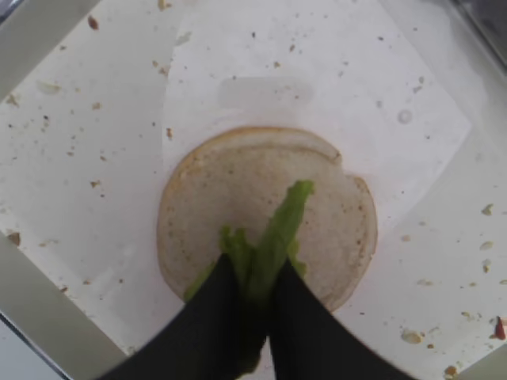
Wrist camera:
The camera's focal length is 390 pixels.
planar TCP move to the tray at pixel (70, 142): 80 mm to the left and 26 mm up
